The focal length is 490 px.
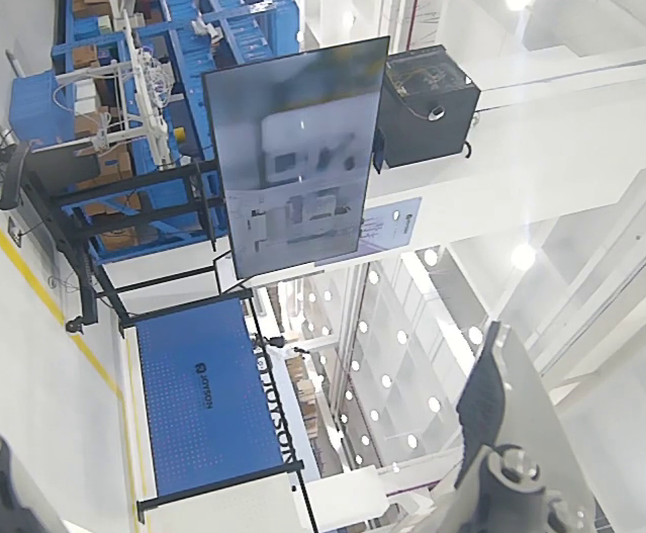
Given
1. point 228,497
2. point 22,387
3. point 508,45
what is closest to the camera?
point 22,387

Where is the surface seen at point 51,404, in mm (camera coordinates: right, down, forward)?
(-1297, 653, 2120)

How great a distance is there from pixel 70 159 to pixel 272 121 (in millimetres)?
1006

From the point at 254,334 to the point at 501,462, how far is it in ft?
12.934

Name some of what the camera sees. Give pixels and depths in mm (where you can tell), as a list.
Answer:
- blue perforated panel (201, 394): 3525 mm
- dark screen (291, 160): 2588 mm
- black case (431, 106): 3418 mm
- black wheeled stand (110, 212)

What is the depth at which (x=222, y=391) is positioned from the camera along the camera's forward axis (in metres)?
3.533

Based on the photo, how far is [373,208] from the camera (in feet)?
12.088

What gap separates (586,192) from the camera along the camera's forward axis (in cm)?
441.4

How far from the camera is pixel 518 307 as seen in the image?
20.384 feet

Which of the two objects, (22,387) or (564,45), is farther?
(564,45)

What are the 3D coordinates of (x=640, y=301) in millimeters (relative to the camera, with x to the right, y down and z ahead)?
(2988, 340, 4889)

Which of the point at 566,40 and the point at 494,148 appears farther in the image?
the point at 566,40

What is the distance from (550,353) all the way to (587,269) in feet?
3.668

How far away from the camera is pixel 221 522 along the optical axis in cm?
296.3

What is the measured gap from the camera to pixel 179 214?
2.809 meters

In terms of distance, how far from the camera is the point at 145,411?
344.0 cm

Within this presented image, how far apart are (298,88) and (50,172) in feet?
4.136

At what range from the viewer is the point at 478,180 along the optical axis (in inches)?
153.32
